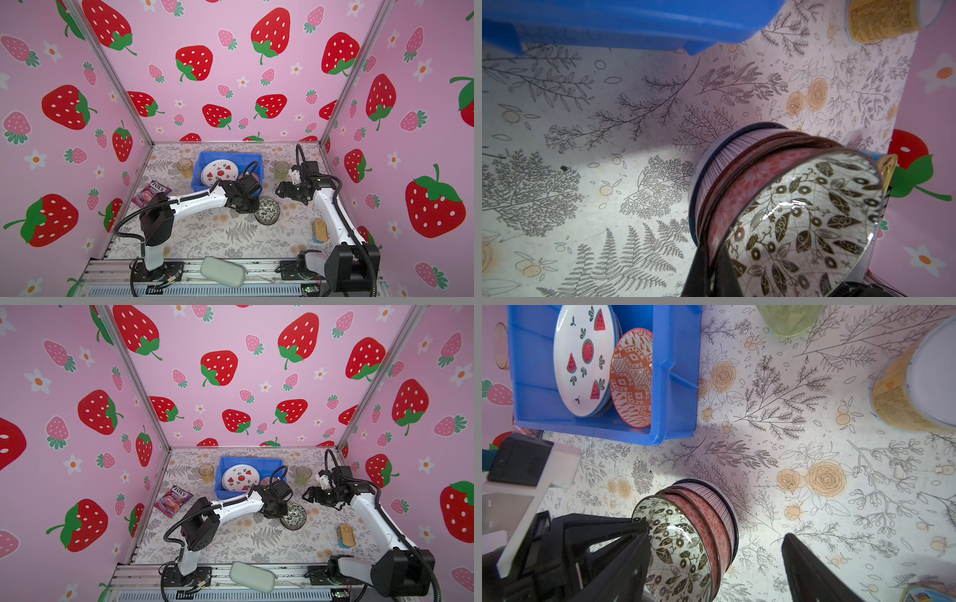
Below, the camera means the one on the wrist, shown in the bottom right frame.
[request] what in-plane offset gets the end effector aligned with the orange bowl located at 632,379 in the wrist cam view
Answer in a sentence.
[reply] Lining the jaws up with the orange bowl located at 632,379 requires a translation of 12.9cm to the left and 6.2cm up.
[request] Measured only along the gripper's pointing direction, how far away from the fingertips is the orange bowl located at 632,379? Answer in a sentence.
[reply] Projected onto the approach axis, the distance from the fingertips to the orange bowl located at 632,379 comes to 22.1cm.
